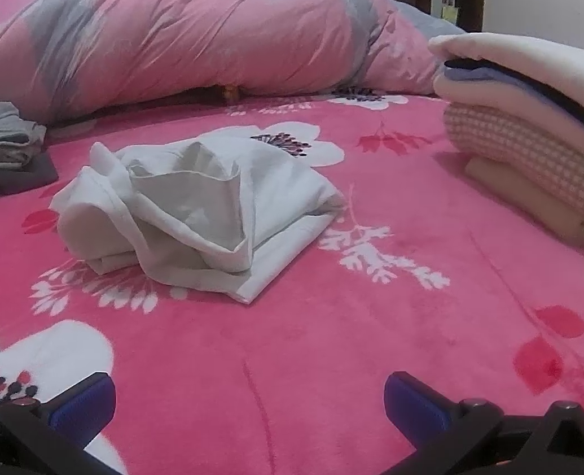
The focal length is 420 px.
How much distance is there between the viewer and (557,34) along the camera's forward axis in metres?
1.266

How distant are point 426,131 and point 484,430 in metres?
0.689

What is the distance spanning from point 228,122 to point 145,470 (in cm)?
60.8

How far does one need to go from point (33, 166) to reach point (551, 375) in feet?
2.113

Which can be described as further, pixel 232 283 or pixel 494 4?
pixel 494 4

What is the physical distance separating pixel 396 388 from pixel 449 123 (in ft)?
1.728

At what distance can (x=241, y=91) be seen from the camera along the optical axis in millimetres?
808

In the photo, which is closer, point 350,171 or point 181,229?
point 181,229

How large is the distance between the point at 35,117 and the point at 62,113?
0.168 ft

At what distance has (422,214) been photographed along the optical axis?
437 mm

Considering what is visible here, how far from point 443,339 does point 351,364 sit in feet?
0.229

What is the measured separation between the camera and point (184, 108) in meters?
0.762

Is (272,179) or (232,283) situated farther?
(272,179)

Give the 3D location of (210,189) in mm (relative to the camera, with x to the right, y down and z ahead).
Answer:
(-56, -34, 291)

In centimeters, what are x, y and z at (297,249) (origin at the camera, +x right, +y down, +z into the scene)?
(0.5, 1.0, 34.7)

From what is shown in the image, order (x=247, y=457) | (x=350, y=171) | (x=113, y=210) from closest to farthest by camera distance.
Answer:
(x=247, y=457) < (x=113, y=210) < (x=350, y=171)

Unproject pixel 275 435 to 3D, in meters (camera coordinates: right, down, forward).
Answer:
(-0.008, 0.105, 0.209)

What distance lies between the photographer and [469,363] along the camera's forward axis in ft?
0.820

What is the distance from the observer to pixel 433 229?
40.9 cm

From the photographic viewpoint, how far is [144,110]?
0.727m

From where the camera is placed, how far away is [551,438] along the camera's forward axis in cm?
6.7

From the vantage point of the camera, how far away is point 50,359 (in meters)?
0.244

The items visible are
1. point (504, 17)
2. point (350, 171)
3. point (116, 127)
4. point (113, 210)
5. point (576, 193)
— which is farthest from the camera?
point (504, 17)
